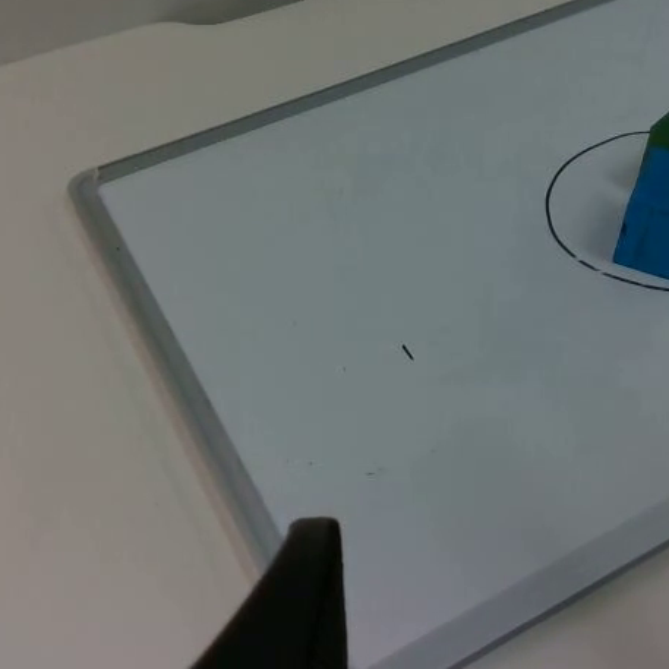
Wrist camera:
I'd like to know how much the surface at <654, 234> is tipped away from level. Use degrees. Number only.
90
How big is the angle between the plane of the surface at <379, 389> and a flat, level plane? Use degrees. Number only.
1
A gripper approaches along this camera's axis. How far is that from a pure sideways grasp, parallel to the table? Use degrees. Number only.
49
